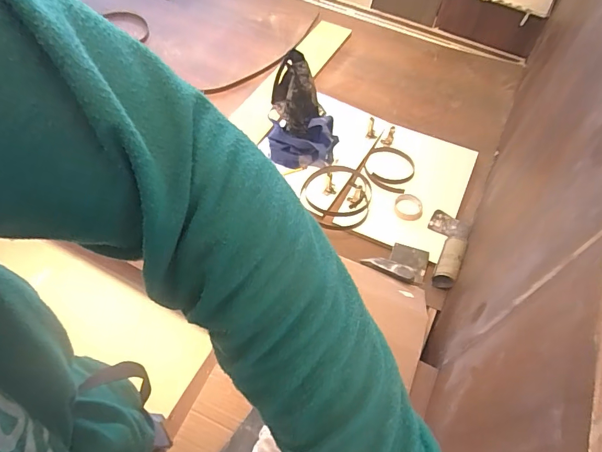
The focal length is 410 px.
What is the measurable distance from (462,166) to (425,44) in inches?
24.54

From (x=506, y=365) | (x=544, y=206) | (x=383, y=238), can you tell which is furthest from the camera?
(x=383, y=238)

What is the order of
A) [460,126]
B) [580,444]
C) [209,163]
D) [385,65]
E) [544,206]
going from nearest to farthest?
[209,163]
[580,444]
[544,206]
[460,126]
[385,65]

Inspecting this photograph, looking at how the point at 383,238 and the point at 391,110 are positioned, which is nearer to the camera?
the point at 383,238

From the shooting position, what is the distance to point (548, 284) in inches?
19.30

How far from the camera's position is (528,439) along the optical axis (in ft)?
1.21

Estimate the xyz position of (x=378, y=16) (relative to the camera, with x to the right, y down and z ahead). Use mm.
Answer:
(328, -890, 1752)

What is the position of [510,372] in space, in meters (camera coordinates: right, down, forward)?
(0.244, 0.170, 0.479)

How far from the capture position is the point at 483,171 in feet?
4.42

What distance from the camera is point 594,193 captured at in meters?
0.47

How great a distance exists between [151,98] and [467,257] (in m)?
1.02

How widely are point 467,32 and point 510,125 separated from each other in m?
0.59

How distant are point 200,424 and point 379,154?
97.0 cm

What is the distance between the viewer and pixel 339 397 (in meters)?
0.20

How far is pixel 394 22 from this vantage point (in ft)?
5.68

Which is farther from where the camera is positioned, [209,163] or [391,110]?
[391,110]

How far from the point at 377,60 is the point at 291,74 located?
0.64 m

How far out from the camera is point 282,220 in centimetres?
20.5

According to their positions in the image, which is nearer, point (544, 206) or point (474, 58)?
point (544, 206)

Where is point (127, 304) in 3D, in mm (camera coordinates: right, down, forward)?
(-590, 266, 1403)

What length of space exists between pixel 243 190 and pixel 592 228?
41.6 centimetres

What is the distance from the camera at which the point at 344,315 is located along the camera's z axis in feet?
0.69

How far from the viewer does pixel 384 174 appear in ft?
4.29
